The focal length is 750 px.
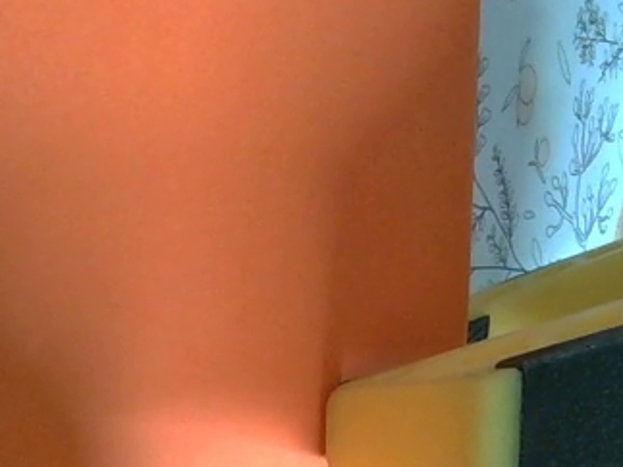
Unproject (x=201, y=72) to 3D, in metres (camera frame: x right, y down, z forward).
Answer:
(-0.015, -0.021, 0.100)

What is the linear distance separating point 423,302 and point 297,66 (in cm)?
5.2

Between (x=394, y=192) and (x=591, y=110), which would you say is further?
(x=591, y=110)

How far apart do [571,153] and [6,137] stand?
16.9 centimetres

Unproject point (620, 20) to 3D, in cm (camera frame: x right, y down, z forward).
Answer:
(8.5, -5.9, 23.0)

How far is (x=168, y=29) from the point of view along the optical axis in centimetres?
9.5

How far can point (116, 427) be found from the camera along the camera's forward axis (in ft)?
0.311

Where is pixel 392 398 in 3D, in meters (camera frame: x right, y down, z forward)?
(0.011, 0.023, 0.106)

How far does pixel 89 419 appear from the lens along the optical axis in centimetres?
9.1

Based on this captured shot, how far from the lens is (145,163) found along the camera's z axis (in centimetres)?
9.4

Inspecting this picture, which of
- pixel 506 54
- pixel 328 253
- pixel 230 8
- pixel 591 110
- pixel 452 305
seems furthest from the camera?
pixel 591 110

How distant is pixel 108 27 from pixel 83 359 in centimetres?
4.0

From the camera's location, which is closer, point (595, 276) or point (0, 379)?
point (0, 379)

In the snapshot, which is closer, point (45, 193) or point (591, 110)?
point (45, 193)

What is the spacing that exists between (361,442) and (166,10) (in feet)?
0.219

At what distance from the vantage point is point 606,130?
23.4 centimetres

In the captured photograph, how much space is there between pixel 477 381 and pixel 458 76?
69 mm

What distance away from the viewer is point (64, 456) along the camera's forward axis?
88 mm

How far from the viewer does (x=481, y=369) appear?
9.4 centimetres

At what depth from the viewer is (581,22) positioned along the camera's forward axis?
20.8cm

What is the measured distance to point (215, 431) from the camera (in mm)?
109

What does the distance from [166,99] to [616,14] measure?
17.0 centimetres

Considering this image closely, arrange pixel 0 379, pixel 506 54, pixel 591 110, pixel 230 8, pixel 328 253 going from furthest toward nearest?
pixel 591 110 → pixel 506 54 → pixel 328 253 → pixel 230 8 → pixel 0 379
